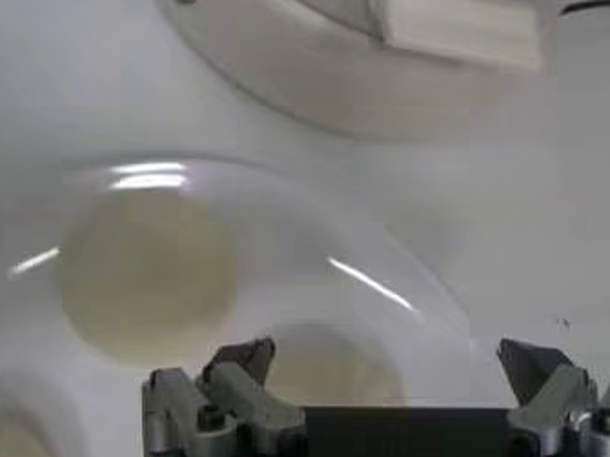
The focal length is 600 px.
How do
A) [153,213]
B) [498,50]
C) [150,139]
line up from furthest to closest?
[150,139] > [153,213] > [498,50]

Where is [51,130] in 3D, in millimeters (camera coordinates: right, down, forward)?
(-138, -54, 340)

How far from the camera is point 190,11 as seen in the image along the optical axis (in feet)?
1.162

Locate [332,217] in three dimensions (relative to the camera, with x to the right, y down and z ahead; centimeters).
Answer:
(1.6, -0.6, 33.1)

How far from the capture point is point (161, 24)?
0.389 m

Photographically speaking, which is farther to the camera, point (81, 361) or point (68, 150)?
point (68, 150)

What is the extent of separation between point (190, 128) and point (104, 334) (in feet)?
0.430

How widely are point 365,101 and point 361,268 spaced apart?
98 mm

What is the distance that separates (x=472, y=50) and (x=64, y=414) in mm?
246

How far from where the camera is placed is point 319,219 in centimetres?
33.0

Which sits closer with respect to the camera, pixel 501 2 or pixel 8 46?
pixel 501 2

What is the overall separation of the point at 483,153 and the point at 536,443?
29.9cm

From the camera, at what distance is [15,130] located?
0.334 m

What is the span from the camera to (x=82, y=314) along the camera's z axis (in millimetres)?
296

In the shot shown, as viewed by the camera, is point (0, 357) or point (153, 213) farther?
point (153, 213)

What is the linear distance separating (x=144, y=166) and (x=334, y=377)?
0.146 meters

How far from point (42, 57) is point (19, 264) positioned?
0.448 feet

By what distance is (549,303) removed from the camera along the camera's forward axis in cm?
37.5

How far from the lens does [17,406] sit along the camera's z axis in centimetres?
27.5

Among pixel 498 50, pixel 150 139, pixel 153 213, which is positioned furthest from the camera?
pixel 150 139

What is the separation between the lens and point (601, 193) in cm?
42.8

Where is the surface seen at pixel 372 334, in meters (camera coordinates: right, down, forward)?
(0.038, 0.057, 0.326)

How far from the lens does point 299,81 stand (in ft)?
1.127
